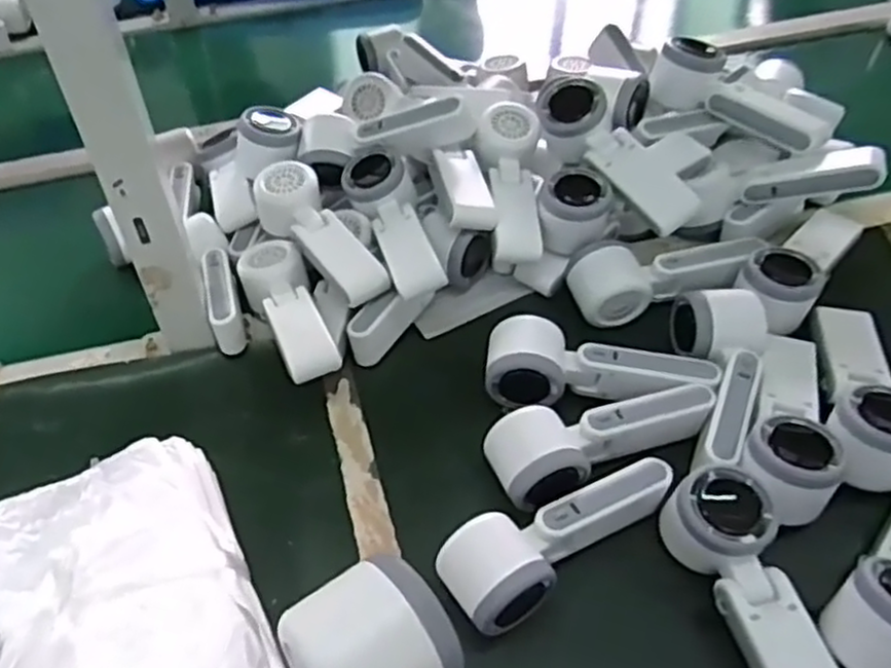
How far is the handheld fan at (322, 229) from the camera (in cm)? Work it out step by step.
Opposite edges: (263, 168), (363, 304)
Actual span ≈ 14.6 cm
Span in pixels = √((363 - 263)² + (304 - 168)²) = 169 px
Focal length ≈ 730 px
Depth = focal length · actual span / span in pixels = 730 · 14.6 / 169 = 63.1 cm
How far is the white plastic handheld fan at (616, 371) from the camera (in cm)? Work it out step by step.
Opposite edges: (484, 384), (719, 366)
Actual span ≈ 18.2 cm
Span in pixels = √((719 - 484)² + (384 - 366)²) = 236 px
Depth = focal length · actual span / span in pixels = 730 · 18.2 / 236 = 56.3 cm
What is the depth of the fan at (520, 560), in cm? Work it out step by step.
Opposite edges: (465, 614), (660, 459)
Actual span ≈ 16.3 cm
Span in pixels = √((660 - 465)² + (614 - 459)²) = 249 px
Depth = focal length · actual span / span in pixels = 730 · 16.3 / 249 = 47.8 cm
